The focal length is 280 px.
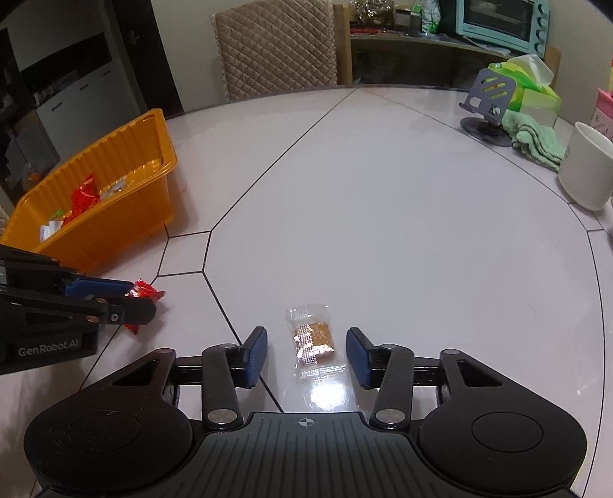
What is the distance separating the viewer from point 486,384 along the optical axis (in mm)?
68

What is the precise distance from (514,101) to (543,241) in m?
0.292

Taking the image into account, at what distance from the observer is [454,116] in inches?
14.07

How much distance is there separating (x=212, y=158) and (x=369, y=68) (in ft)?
3.560

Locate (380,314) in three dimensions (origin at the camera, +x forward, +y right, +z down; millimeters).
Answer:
(183, 50, 33)

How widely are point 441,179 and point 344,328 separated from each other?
19.1 cm

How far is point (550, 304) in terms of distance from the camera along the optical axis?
0.540 feet

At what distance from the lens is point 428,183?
0.851 ft

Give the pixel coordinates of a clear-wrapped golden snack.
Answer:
[314,339]

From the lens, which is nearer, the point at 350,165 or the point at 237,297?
the point at 237,297

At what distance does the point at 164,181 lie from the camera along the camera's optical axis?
21.9 cm

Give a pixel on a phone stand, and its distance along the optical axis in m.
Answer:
(487, 103), 0.277 m

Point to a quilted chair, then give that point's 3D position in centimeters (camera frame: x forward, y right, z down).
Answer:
[276,46], at (80.3, -10.5, -78.0)

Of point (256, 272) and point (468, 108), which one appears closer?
point (256, 272)

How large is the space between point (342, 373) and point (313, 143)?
26.5 centimetres

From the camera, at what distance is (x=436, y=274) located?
0.642 feet

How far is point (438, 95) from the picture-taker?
41.5cm

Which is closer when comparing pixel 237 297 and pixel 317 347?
pixel 317 347

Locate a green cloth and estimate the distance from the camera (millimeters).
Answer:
(536, 140), 260 millimeters

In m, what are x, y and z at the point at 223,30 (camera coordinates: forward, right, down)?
(0.737, -0.294, -0.838)

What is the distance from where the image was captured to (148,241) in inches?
9.88
